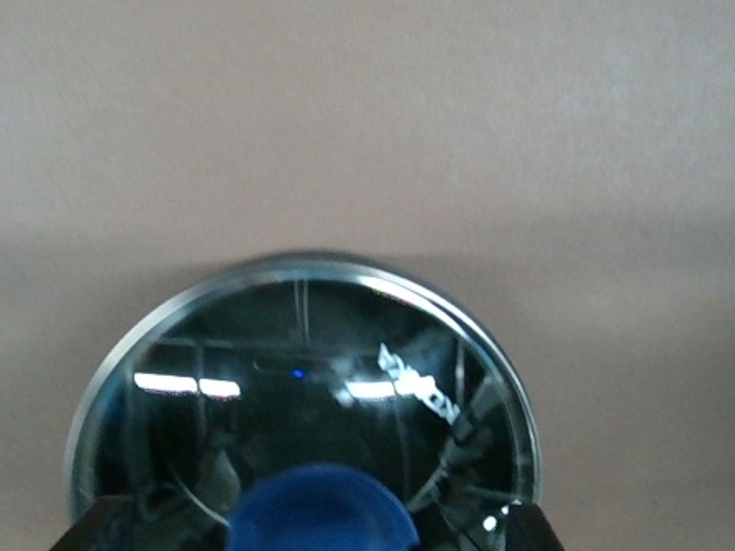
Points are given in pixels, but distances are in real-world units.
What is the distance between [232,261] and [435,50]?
135 mm

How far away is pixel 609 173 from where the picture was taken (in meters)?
0.310

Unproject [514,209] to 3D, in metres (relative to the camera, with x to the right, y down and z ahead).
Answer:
(0.070, -0.032, 0.307)

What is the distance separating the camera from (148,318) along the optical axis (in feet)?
0.704

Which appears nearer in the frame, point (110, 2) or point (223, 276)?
point (223, 276)

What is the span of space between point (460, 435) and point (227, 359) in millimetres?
103

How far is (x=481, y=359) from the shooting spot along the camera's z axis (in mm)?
244

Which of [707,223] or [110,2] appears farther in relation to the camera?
[707,223]

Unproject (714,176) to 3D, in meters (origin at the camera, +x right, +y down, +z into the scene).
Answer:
(0.171, -0.049, 0.316)

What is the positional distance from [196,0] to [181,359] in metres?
0.156

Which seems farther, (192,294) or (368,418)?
(368,418)

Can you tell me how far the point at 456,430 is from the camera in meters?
0.268

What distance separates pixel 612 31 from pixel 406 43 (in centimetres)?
9.8

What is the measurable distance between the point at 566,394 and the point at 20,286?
26.9 centimetres

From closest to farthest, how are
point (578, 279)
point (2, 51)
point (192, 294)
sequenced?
1. point (192, 294)
2. point (2, 51)
3. point (578, 279)

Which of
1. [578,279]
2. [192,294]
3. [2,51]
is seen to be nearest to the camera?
[192,294]

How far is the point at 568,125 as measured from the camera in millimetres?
304

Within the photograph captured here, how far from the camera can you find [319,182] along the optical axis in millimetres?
296

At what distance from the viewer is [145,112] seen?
0.931 ft

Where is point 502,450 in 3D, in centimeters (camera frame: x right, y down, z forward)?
(5.5, 7.1, 25.5)

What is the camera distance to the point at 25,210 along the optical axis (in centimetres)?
28.4

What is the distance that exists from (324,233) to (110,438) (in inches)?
5.11

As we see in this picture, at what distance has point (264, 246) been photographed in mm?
297
